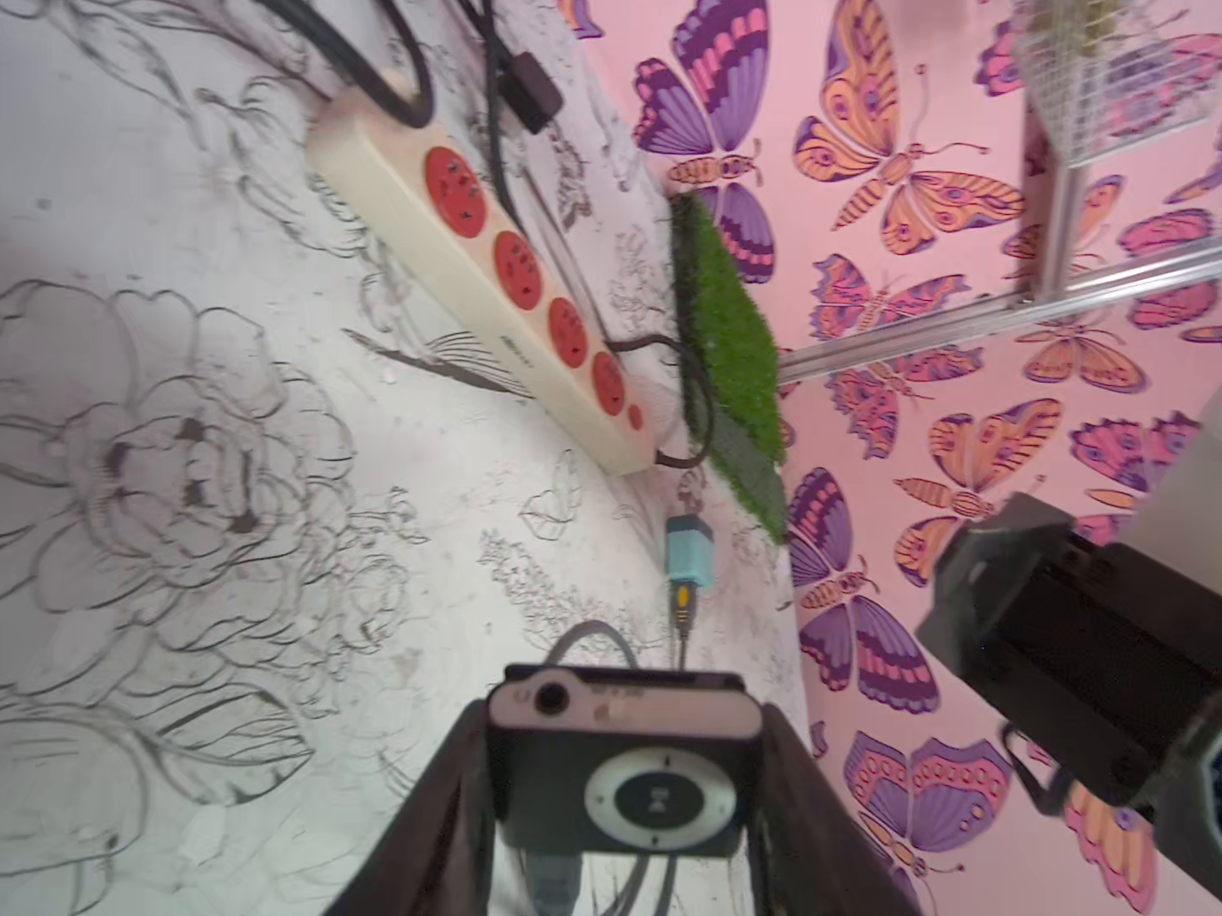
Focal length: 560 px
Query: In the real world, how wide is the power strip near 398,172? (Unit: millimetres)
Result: Something like 50 mm.
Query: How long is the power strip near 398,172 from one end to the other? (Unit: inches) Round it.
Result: I'd say 9 in.
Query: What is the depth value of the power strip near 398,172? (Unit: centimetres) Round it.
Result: About 22 cm.
